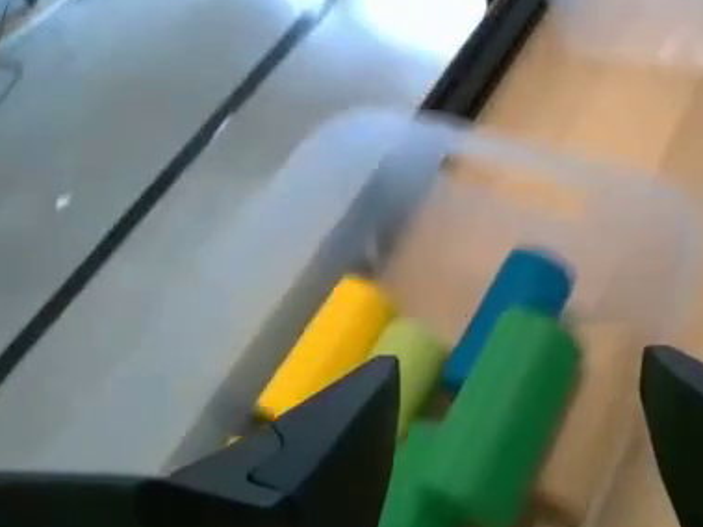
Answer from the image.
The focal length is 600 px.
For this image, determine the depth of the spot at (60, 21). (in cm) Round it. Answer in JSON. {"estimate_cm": 250}
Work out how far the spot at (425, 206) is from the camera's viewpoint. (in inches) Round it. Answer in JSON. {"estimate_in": 10}
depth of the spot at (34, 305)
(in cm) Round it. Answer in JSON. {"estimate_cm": 166}
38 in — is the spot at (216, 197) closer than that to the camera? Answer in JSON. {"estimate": false}
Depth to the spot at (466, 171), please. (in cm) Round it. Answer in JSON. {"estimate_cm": 24}
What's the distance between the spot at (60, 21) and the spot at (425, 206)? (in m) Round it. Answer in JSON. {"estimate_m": 2.67}
